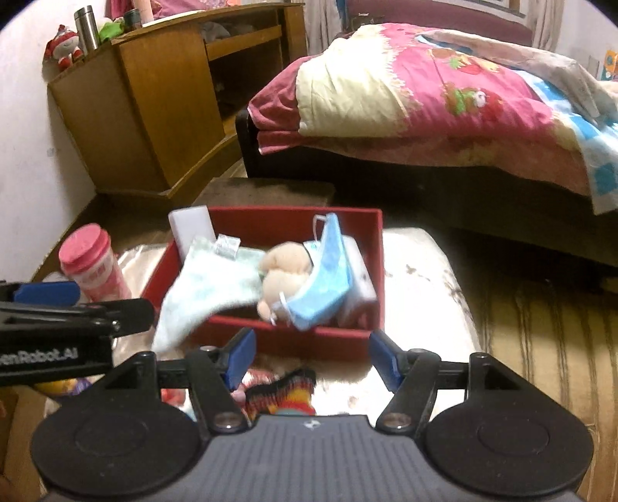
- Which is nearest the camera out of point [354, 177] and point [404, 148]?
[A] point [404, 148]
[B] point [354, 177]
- [A]
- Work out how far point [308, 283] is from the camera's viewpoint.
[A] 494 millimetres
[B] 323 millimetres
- [B]
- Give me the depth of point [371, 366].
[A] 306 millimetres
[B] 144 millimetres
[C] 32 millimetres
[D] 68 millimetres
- [A]
